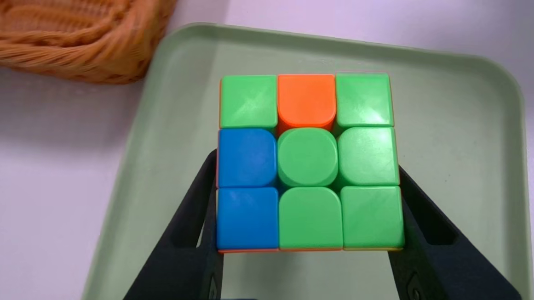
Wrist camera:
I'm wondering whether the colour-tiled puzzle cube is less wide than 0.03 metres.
nope
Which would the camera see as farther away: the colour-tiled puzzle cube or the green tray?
green tray
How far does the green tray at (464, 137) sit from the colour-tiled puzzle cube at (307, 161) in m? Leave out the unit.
0.170
